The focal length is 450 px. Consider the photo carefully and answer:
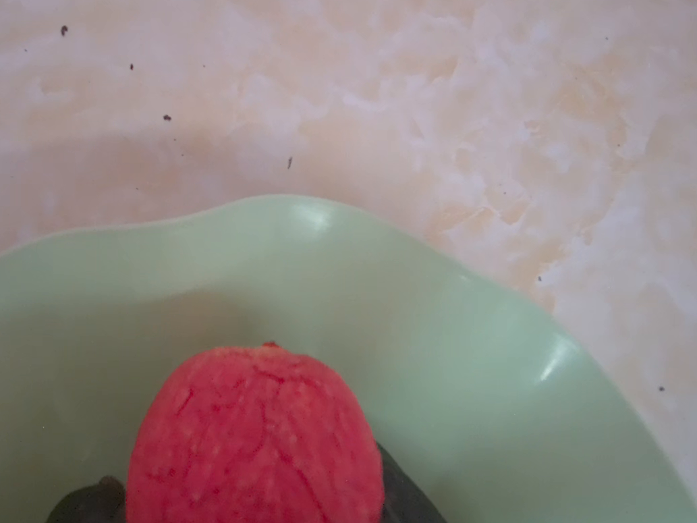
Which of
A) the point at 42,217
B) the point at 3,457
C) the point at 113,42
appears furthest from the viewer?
the point at 113,42

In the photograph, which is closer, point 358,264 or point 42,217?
point 358,264

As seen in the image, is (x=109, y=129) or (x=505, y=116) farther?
(x=505, y=116)

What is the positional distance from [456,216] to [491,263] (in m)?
0.023

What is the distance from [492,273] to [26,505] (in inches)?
7.16

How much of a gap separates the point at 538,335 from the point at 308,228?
67mm

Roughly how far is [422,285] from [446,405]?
0.039 m

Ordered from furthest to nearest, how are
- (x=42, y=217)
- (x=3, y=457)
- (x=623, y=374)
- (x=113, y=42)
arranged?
(x=623, y=374) > (x=113, y=42) > (x=42, y=217) > (x=3, y=457)

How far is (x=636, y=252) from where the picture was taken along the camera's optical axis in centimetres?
23.5

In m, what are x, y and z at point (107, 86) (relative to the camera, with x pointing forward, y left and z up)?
(0.167, 0.097, 0.066)

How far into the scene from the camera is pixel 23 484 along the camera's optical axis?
9.9 cm

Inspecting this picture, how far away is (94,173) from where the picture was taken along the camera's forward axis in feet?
0.513

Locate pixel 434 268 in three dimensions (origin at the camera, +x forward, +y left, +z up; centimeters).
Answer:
(12.3, -2.0, -0.2)

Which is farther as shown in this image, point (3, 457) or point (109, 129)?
point (109, 129)

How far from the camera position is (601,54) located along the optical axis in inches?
10.36

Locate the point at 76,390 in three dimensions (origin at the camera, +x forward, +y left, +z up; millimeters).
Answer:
(103, 69, -31)

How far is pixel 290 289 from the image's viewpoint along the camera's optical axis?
0.398 feet

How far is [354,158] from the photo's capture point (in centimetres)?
19.7

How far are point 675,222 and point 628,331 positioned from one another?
61 mm

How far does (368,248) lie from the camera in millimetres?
120

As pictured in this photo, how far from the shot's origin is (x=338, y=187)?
0.627ft

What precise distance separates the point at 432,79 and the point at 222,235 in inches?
5.99

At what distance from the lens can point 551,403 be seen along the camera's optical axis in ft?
0.442
